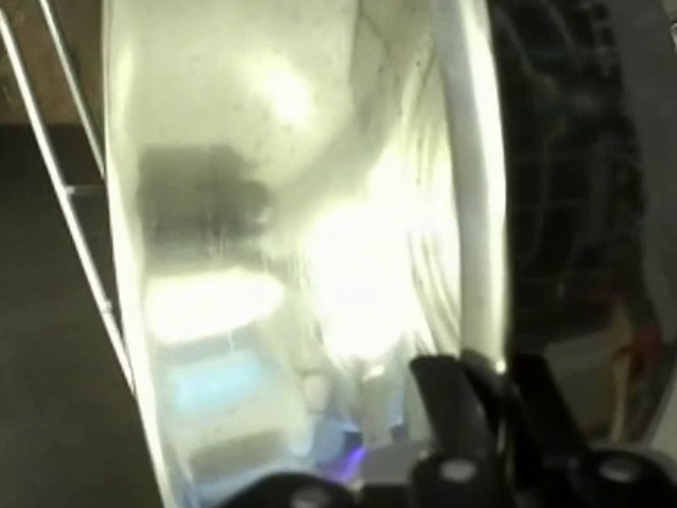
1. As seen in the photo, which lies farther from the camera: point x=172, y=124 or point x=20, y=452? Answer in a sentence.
Point x=20, y=452 lies farther out.
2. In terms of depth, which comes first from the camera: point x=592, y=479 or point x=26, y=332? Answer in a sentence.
The nearer one is point x=592, y=479.
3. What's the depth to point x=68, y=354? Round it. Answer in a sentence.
I'd estimate 104 centimetres.
